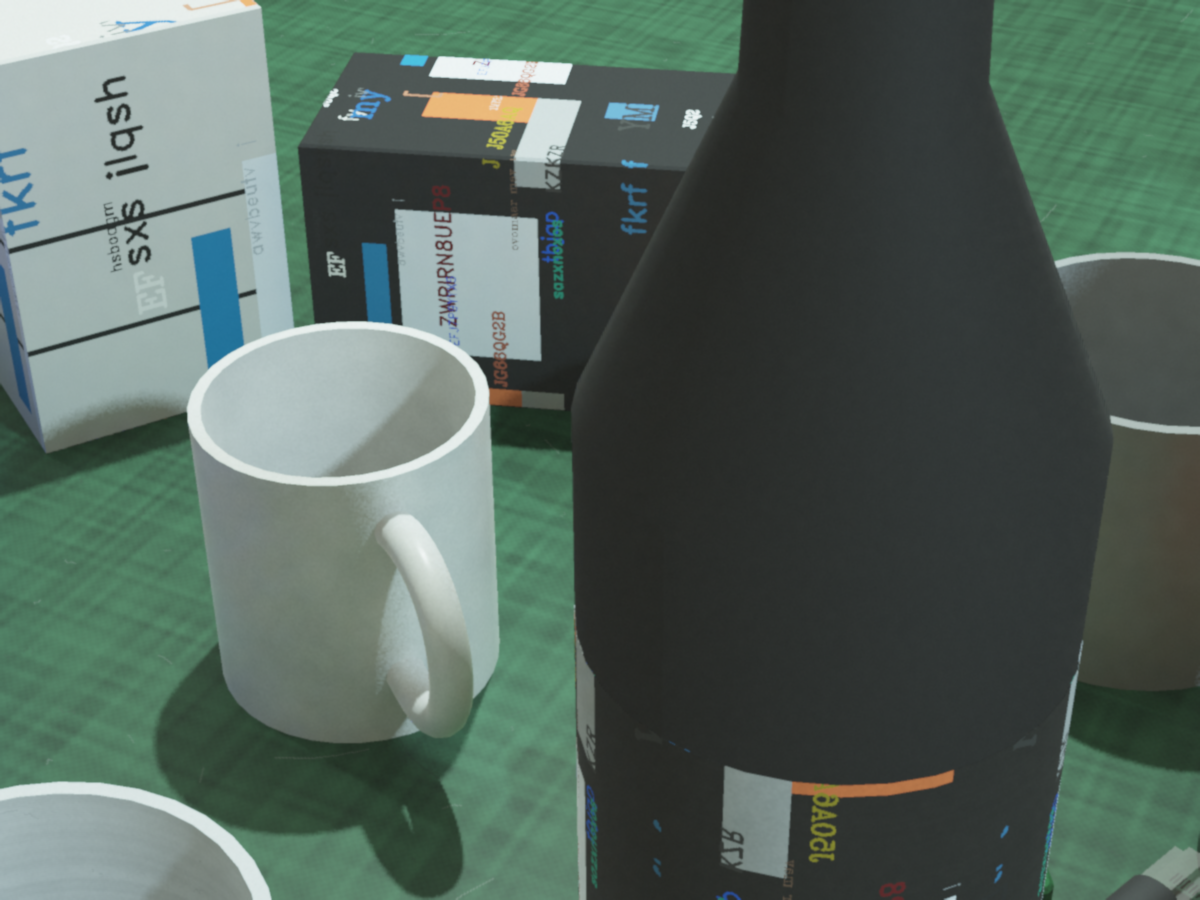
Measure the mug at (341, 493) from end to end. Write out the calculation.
Actual size: about 10.4 cm
Edges: (334, 323), (352, 742)
Size in the image = sqrt((352 - 334)^2 + (742 - 323)^2) = 419 px
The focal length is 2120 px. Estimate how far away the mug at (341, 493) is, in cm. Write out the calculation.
Depth = focal length * actual size / size in the image = 2120 * 10.4 / 419 = 52.6 cm
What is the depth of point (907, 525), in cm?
26.7
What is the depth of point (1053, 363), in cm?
27.6
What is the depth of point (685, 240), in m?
0.275
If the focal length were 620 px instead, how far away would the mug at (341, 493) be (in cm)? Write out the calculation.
Depth = focal length * actual size / size in the image = 620 * 10.4 / 419 = 15.4 cm
